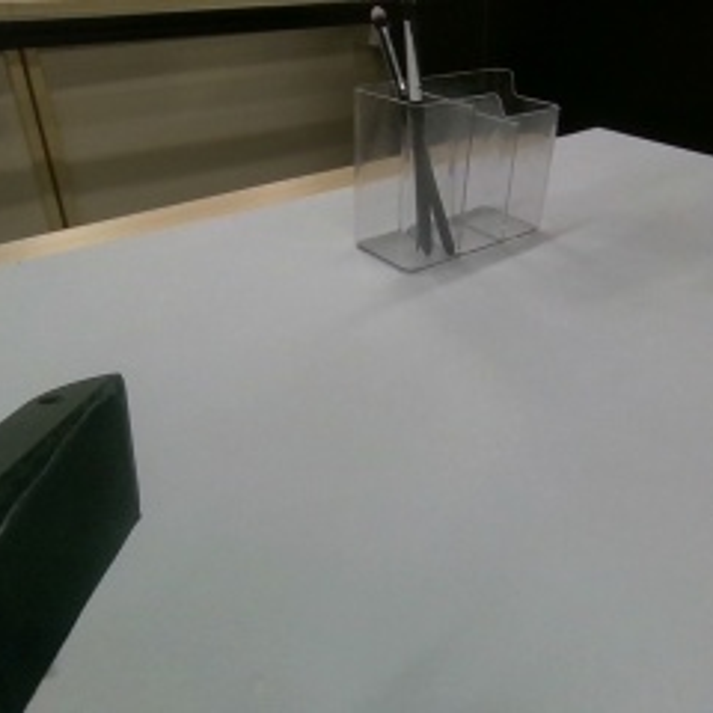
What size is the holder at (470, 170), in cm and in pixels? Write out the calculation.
True span ≈ 12.6 cm
Edge pixels: (456, 72), (456, 256)
Span in the image = 256 - 72 = 184 px
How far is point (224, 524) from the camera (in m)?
0.23
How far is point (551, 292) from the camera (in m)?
0.38
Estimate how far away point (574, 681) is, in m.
0.18
